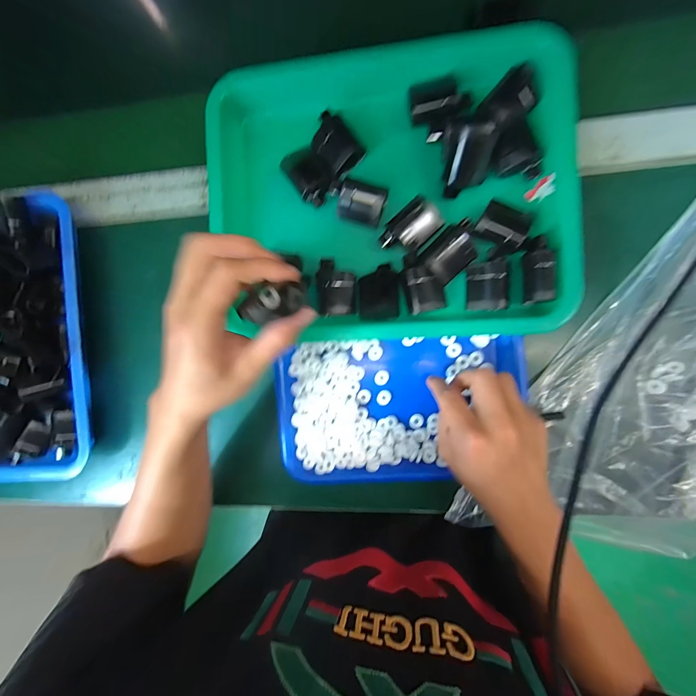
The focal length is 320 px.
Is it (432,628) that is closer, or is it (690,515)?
(432,628)

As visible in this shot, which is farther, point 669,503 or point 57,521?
point 57,521

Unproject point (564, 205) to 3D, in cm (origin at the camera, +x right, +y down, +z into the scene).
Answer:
(18.4, -12.1, 27.5)

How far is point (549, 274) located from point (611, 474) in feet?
0.709

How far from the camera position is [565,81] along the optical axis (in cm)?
27.4

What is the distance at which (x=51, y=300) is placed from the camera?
0.378 meters

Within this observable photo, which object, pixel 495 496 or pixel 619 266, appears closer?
pixel 495 496

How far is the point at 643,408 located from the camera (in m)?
0.291

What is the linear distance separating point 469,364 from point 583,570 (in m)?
0.197

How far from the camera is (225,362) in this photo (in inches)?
8.19

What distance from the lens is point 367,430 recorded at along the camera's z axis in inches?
13.59

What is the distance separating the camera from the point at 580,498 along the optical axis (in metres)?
0.326

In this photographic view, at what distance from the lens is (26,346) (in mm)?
354

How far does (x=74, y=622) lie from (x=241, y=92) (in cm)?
46.3

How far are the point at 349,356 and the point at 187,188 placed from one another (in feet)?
0.903

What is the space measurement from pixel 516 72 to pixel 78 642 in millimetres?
559

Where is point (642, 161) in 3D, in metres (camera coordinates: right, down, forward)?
(0.281, -0.178, 0.309)

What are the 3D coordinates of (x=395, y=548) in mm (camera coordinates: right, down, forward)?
(47, 202, 325)

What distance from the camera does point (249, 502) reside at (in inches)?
15.28

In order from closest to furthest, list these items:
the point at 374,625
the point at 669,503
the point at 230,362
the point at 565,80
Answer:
the point at 230,362 < the point at 374,625 < the point at 565,80 < the point at 669,503

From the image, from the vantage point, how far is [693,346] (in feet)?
0.975

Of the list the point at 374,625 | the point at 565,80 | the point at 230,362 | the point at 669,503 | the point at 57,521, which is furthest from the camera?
the point at 57,521

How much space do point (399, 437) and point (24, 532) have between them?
1.151 metres
